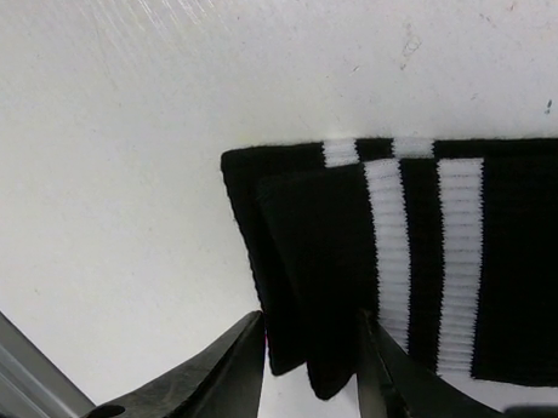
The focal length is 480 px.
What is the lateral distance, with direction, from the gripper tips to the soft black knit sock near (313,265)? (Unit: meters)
Right 0.002 metres.
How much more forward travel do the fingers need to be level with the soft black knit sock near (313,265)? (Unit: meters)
~0.006 metres.
